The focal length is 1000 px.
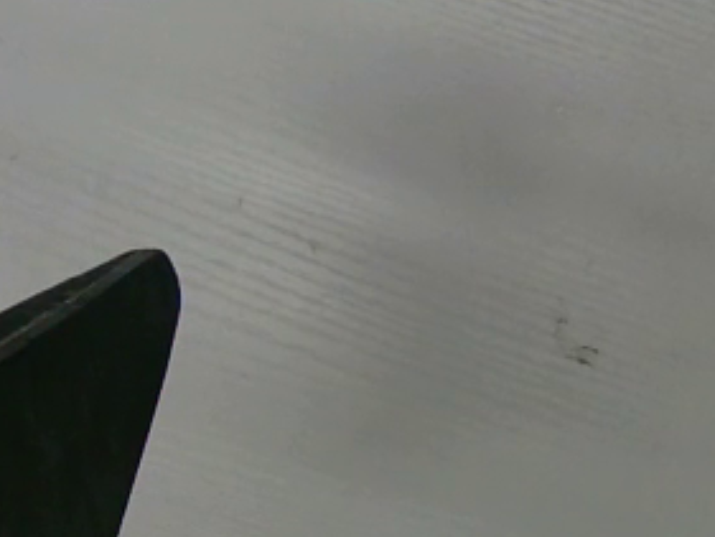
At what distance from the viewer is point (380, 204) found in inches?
11.25

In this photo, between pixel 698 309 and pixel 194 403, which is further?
pixel 194 403

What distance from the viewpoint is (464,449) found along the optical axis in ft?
0.989

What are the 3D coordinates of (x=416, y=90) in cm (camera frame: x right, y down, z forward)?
(1.6, -5.0, 27.6)

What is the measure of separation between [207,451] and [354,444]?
44 millimetres

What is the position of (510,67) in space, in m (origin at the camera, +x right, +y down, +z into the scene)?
(0.042, -0.056, 0.271)

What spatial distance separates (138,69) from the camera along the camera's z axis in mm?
285

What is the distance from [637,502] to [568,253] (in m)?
0.080

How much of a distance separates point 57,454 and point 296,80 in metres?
0.177

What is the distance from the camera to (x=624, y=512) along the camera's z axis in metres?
0.300

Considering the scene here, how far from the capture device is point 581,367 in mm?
291

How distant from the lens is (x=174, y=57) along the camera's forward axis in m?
0.282

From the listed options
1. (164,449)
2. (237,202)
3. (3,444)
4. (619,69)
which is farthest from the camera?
(164,449)

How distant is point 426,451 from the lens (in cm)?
30.3

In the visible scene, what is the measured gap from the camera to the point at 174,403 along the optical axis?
1.013ft

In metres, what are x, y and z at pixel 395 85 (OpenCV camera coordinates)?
(0.011, -0.051, 0.276)

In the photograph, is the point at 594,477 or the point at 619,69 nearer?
the point at 619,69

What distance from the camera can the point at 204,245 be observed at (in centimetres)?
29.5

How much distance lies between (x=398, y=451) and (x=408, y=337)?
0.036 meters

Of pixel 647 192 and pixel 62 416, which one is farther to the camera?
pixel 647 192

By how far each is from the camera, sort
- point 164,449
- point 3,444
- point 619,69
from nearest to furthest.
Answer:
point 3,444 → point 619,69 → point 164,449

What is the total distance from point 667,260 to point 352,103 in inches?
3.97
